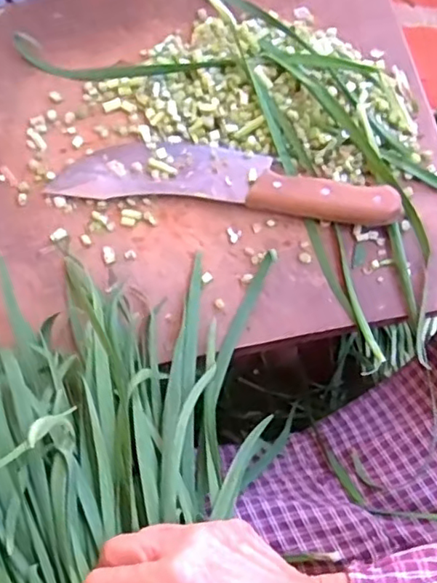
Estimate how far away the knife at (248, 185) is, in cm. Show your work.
Edges: (59, 174), (404, 207)
Actual size across the view ≈ 28.7 cm
Size in pixels = √((404 - 59)² + (207 - 174)²) = 347 px
Focal length ≈ 580 px
Depth = focal length × actual size / size in pixels = 580 × 28.7 / 347 = 48.0 cm
